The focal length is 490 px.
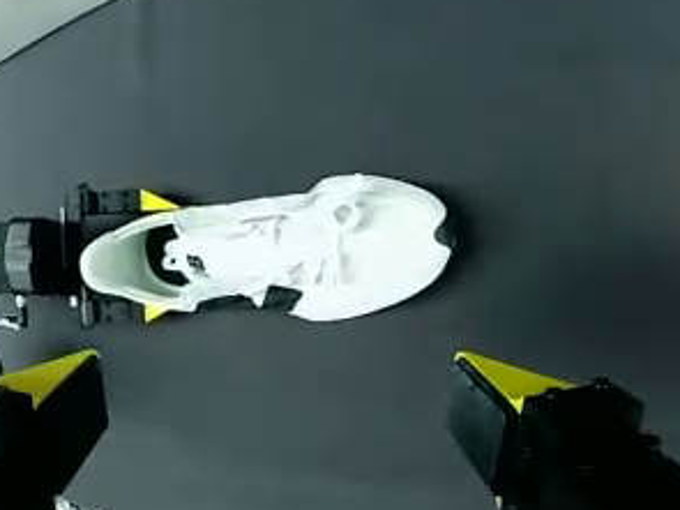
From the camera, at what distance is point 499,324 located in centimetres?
37.1

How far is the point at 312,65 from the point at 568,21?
22.3 centimetres

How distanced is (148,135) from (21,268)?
0.20 metres

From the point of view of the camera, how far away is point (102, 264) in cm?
36.9

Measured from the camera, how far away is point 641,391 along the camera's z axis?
13.27 inches

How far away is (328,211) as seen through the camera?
0.31 m

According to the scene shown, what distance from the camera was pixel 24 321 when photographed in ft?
1.31

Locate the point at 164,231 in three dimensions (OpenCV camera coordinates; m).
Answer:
(-0.160, -0.019, 0.424)

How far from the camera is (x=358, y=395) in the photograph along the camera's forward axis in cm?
41.6

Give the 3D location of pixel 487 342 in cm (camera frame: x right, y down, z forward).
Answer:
(11.9, 7.2, 37.5)

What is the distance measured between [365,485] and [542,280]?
0.24m

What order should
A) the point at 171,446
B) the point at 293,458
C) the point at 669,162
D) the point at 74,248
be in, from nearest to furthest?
1. the point at 669,162
2. the point at 74,248
3. the point at 293,458
4. the point at 171,446

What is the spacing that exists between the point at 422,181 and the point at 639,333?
0.22 m

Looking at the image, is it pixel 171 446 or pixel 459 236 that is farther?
pixel 171 446

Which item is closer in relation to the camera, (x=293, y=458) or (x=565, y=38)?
(x=565, y=38)

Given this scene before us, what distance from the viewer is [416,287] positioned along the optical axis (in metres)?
0.35

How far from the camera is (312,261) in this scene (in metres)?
0.33

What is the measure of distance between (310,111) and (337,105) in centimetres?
2.5

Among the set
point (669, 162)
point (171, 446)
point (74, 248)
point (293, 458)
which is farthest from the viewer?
point (171, 446)

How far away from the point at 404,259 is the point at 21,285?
30.1cm

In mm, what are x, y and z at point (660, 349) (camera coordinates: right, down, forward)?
(263, 86, 329)

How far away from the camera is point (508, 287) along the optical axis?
0.37 metres

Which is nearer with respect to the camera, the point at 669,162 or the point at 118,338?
the point at 669,162
